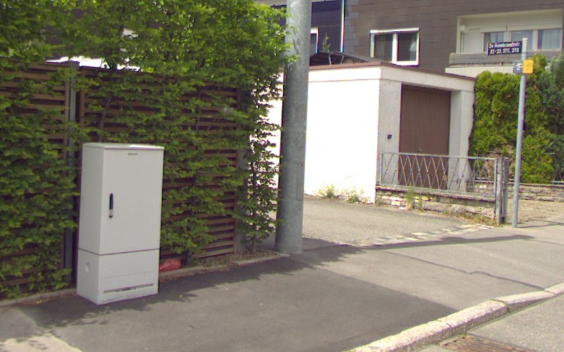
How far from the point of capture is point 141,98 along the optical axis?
5.40m

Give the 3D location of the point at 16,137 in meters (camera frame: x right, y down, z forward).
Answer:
(-1.97, -0.27, 4.49)

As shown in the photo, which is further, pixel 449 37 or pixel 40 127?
pixel 449 37

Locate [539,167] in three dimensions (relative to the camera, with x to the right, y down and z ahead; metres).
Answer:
(5.59, -0.22, 15.21)

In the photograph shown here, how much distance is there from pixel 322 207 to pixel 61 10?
737 centimetres

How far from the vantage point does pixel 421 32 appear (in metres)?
24.9

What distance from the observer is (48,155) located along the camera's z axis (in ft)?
15.5

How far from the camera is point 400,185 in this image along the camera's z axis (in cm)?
1246

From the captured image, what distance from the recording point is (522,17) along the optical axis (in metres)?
24.0

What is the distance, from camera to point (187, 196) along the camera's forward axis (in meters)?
5.92

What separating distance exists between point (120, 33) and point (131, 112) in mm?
683

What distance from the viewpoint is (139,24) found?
516cm

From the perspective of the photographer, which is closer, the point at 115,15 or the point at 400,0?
the point at 115,15

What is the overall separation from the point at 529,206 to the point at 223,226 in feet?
28.3

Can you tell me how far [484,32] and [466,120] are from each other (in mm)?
10917

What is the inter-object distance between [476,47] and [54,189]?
73.8 feet

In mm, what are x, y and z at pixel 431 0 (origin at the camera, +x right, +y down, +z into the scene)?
(5433, -6318, 24541)

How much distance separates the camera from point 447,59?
988 inches

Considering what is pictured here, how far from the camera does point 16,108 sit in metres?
4.64

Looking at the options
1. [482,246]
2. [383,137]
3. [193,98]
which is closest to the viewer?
[193,98]

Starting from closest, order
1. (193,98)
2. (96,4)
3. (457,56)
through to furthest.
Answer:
(96,4) < (193,98) < (457,56)

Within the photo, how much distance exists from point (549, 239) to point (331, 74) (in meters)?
5.37
